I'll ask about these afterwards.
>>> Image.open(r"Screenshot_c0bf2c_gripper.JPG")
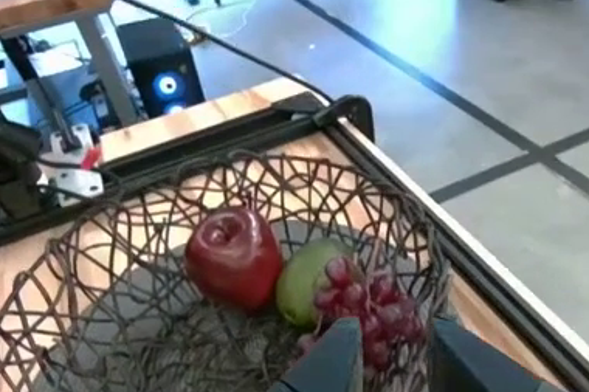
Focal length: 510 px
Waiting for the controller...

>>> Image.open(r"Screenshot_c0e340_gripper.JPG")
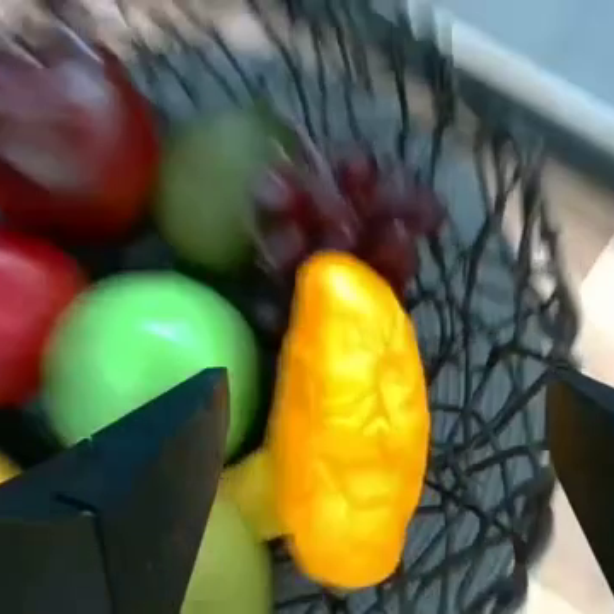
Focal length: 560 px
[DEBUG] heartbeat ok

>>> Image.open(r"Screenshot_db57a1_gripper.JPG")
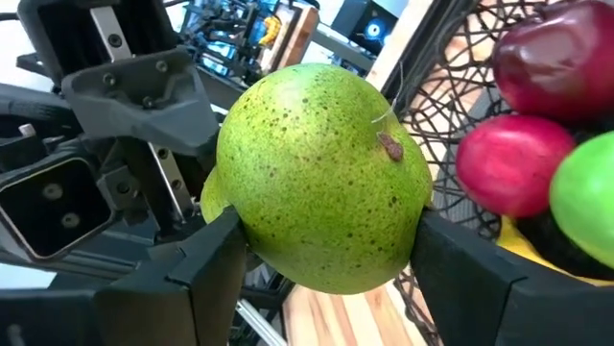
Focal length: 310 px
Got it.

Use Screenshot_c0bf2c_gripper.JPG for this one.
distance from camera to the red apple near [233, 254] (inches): 15.6
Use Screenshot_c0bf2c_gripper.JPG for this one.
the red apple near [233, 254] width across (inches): 3.0
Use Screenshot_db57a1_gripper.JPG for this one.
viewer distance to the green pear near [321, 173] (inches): 3.4
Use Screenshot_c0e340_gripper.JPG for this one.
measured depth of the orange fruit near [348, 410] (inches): 7.0
